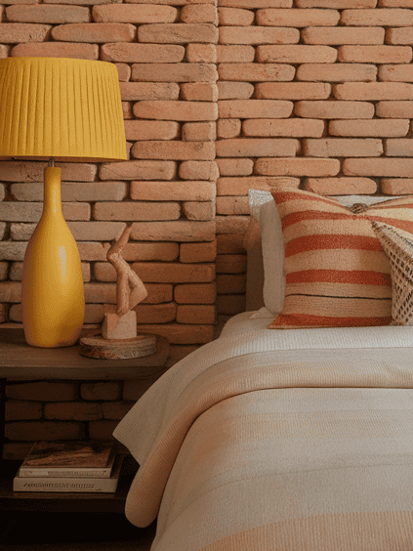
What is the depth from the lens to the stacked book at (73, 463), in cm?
238.1
